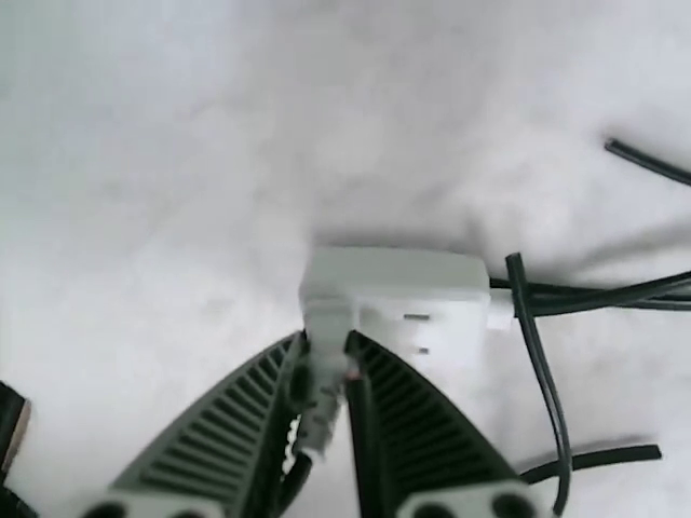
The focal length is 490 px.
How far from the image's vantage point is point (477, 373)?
0.141 metres

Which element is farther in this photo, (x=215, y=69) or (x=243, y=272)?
(x=243, y=272)

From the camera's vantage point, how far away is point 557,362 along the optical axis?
0.135 meters

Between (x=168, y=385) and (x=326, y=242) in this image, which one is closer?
(x=326, y=242)

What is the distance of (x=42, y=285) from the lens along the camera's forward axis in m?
0.160

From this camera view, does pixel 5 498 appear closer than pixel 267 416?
No

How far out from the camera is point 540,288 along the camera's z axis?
0.126 meters

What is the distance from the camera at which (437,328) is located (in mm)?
128

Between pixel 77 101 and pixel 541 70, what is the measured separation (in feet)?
0.384

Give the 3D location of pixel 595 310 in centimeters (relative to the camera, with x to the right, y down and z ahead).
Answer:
(6.5, 1.3, 12.6)

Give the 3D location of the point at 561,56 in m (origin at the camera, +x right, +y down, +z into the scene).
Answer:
(0.046, -0.043, 0.105)

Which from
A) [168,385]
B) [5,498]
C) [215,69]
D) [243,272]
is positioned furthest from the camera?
[5,498]

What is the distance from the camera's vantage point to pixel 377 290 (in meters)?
0.123

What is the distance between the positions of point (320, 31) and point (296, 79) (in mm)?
12

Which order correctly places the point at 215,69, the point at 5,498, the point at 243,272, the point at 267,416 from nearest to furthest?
the point at 267,416, the point at 215,69, the point at 243,272, the point at 5,498

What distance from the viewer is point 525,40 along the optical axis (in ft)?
0.345

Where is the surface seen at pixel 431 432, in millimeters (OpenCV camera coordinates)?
(16, 32, 91)

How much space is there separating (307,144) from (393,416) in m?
0.069

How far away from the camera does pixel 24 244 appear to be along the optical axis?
0.154 meters

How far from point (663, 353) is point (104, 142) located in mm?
160

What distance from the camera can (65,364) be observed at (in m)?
0.173

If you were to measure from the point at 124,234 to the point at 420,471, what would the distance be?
0.109 meters
